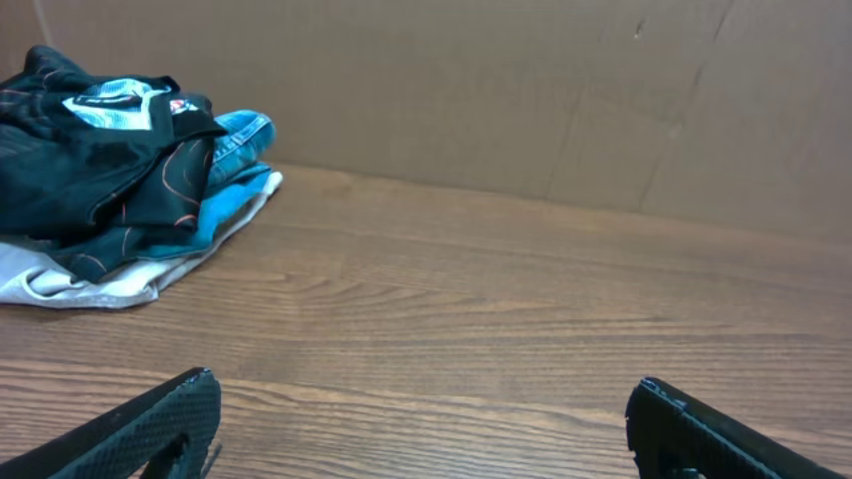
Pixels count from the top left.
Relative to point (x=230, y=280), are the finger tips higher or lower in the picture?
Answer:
The finger tips are lower in the picture.
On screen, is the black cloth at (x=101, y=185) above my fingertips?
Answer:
Yes.
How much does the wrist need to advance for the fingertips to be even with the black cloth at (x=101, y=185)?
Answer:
The black cloth at (x=101, y=185) is 22.7 cm ahead.
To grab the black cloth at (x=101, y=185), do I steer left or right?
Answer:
Left.
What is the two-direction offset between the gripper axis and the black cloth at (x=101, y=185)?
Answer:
You'd move 23.9 cm to the left and 3.0 cm down.
